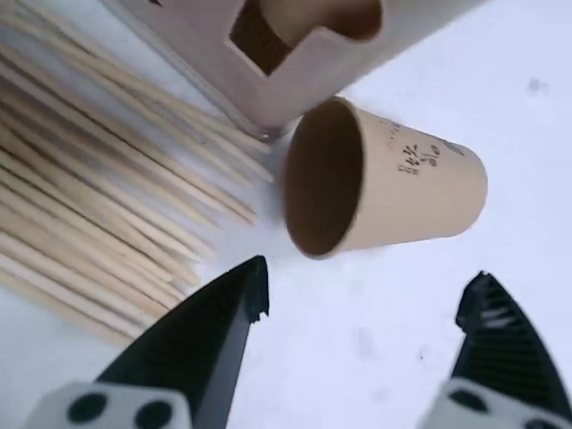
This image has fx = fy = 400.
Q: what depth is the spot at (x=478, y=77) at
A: 27.5 cm
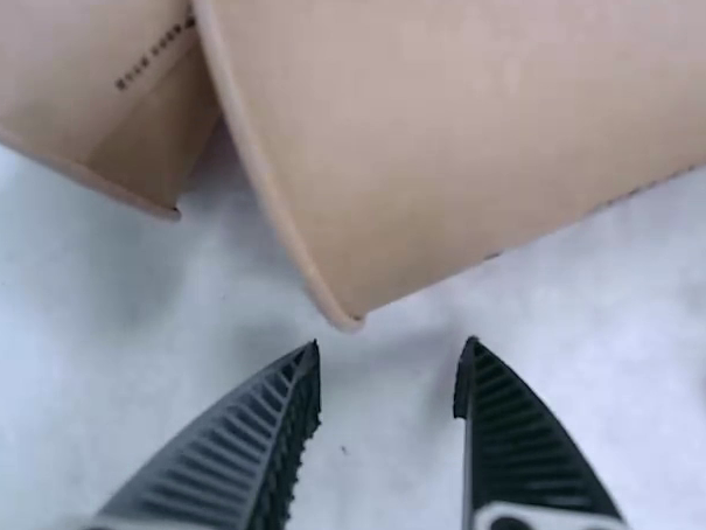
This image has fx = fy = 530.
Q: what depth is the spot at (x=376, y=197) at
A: 7.8 cm
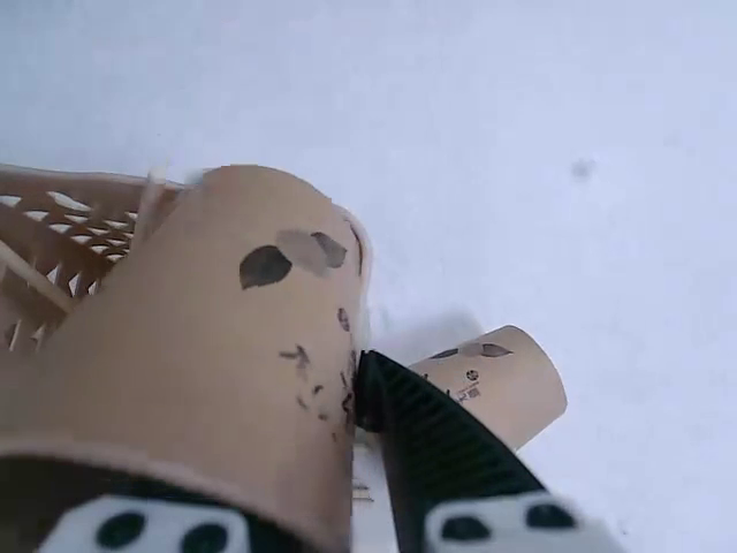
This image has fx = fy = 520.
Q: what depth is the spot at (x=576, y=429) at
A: 29.2 cm
